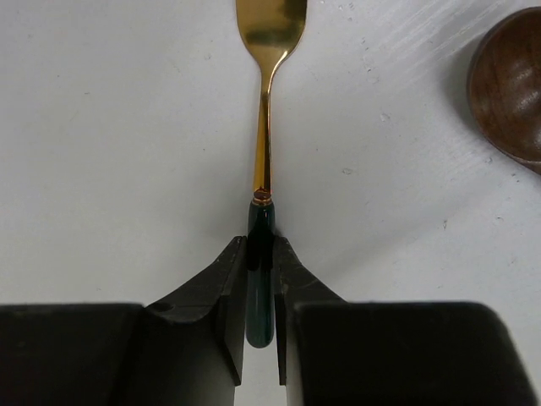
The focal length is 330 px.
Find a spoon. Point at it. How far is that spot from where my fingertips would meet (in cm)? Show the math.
Where the fingertips would meet: pixel (259, 243), depth ≈ 14.9 cm
Spoon: pixel (504, 78), depth ≈ 9.9 cm
Forward = object depth - fingertip depth = 9.9 - 14.9 = -5.0 cm
Right of the fingertips ≈ 7.6 cm
Down from the fingertips ≈ -5.6 cm
Total distance = √(forward² + right² + down²) = √((-5.0)² + 7.6² + (-5.6)²) = 10.7 cm
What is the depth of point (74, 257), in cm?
18.2
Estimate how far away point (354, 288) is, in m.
0.155
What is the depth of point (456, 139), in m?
0.118
